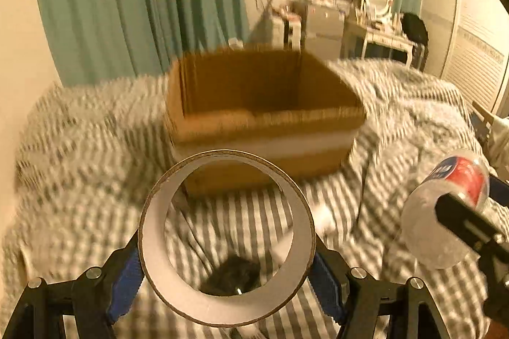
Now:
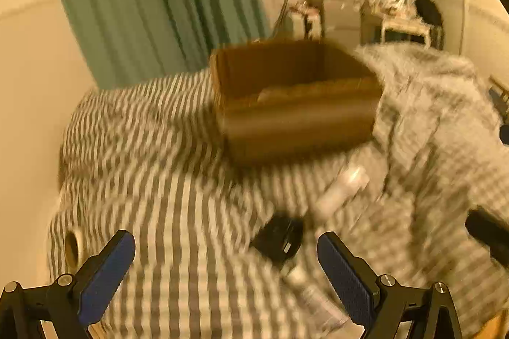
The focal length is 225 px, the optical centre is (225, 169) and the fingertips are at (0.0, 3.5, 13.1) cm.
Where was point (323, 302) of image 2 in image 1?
out of view
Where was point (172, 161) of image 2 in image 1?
[119, 187]
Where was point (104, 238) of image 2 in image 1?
[45, 275]
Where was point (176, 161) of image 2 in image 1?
[123, 187]
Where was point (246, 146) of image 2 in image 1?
[199, 177]
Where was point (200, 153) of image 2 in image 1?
[150, 177]
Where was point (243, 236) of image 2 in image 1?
[191, 280]
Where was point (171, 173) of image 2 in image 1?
[116, 203]
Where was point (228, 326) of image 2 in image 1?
out of view
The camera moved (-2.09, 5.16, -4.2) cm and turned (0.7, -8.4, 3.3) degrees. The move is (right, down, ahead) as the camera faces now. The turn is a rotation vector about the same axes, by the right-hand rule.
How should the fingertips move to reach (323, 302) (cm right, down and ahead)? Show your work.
Match in image 1: out of view, so can't triangulate
Depth ≈ 20.4 cm
Right of the camera ≈ 11.2 cm
Down from the camera ≈ 15.1 cm
From the fingertips = (right, down, depth) - fingertips = (11.2, 15.1, 20.4) - (0.0, 3.5, 13.1) = (11.2, 11.6, 7.3) cm
Would closing now pinch that exact spot? no
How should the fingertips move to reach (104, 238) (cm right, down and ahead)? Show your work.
Match in image 1: (45, 275)
Lens distortion: too large to triangulate
Depth ≈ 24.9 cm
Right of the camera ≈ -15.4 cm
Down from the camera ≈ 8.9 cm
From the fingertips = (right, down, depth) - fingertips = (-15.4, 8.9, 24.9) - (0.0, 3.5, 13.1) = (-15.4, 5.4, 11.8) cm
Would closing now pinch that exact spot? no
